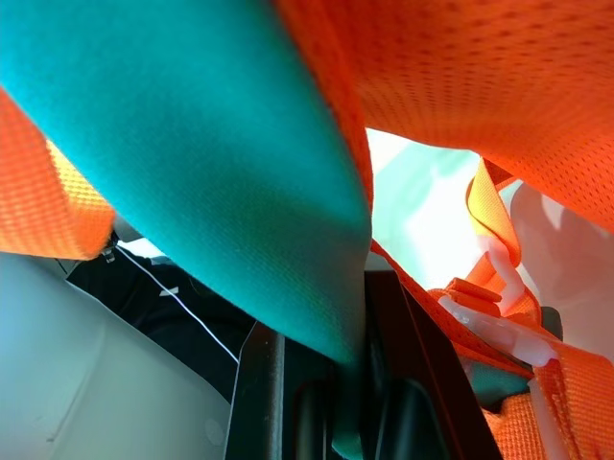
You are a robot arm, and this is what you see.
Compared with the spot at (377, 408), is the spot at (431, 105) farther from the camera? yes
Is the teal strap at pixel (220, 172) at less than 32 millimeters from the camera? no
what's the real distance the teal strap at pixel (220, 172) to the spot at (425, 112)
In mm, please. 72 millimeters
